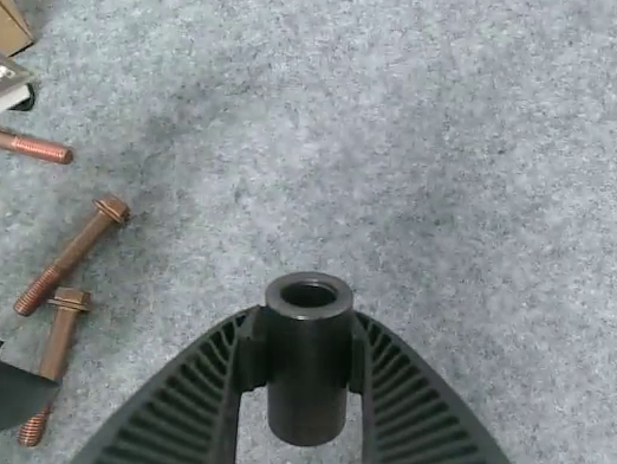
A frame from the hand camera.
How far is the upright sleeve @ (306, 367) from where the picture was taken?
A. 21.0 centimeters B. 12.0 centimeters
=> B
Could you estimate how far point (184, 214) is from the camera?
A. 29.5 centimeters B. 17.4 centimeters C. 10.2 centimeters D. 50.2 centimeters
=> A
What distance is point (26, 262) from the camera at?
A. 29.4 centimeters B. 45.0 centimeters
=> A
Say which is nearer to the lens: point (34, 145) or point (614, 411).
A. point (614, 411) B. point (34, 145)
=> A
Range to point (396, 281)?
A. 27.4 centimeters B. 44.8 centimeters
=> A
